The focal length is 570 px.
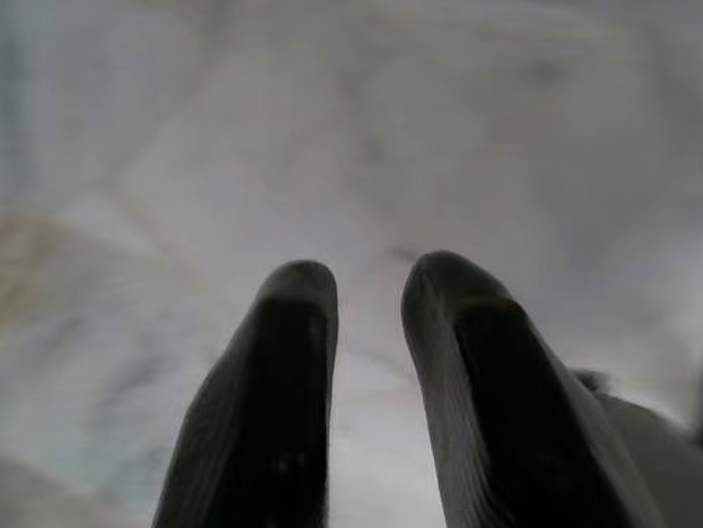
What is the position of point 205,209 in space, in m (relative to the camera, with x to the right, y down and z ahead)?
(-0.194, -0.072, 0.741)

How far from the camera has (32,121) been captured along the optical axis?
0.772 m

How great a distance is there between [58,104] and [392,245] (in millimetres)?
508

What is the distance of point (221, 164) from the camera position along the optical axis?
2.434 feet

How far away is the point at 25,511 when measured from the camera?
2.614ft

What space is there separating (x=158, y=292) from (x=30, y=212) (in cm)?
22.3

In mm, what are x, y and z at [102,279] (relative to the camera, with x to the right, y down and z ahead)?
(-336, 21, 754)

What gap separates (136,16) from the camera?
2.481 feet

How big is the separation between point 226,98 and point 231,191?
12.5 centimetres

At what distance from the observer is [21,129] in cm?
77.4

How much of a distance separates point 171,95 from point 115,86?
84 mm

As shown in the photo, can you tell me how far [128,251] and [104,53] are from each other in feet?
0.910

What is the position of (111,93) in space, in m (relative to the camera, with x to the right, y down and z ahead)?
(-0.332, -0.236, 0.761)

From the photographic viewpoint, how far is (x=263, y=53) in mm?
740

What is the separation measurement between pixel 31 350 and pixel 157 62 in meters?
0.434

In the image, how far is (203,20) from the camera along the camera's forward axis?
2.453 feet

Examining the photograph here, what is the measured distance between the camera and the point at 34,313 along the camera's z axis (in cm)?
76.8

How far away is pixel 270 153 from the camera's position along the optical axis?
734 mm
